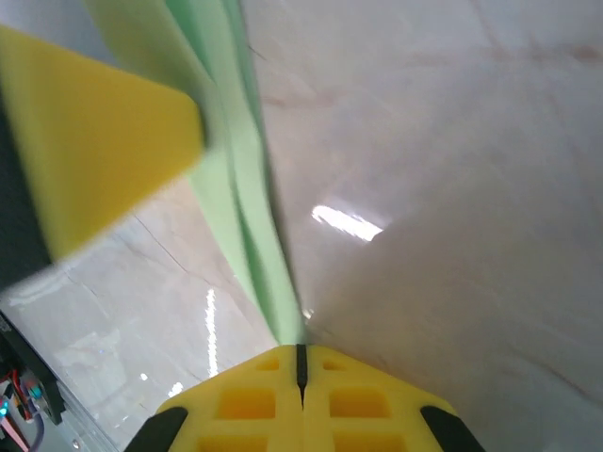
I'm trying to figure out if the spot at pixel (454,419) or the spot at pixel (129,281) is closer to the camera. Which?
The spot at pixel (454,419), I think.
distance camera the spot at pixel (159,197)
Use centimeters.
Its depth is about 11.0 centimetres.
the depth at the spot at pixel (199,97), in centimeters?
Roughly 8.3 centimetres from the viewpoint.
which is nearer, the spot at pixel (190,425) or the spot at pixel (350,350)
Going with the spot at pixel (190,425).
